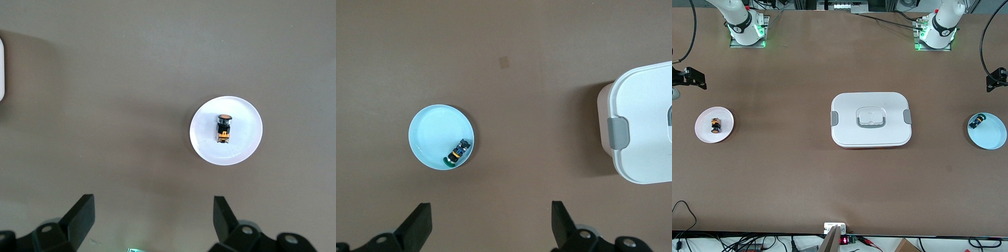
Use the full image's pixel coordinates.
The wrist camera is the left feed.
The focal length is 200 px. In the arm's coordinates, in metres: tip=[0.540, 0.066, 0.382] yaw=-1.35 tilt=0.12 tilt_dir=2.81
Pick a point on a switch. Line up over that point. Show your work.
Switch: at (224, 127)
Going straight down, the gripper lands at: (173, 117)
Offset right in the picture ≈ 0.127 m
Offset up in the picture ≈ -0.018 m
Picture right, in the arm's axes = (cos(yaw), sin(yaw)) = (cos(-1.35), sin(-1.35)) = (0.219, -0.976)
Picture up, in the arm's axes = (-sin(yaw), cos(yaw)) = (0.976, 0.219)
Move = offset right × picture right + offset up × picture up = 0.127 × (0.219, -0.976) + (-0.018) × (0.976, 0.219) = (0.010, -0.128) m
Target = tip + move = (0.540, 0.066) + (0.010, -0.128) = (0.550, -0.062) m
Length of the move = √(0.010² + (-0.128)²) = 0.128 m
Lined up to begin with (within 0.02 m)? 0.128 ≥ 0.02, so no
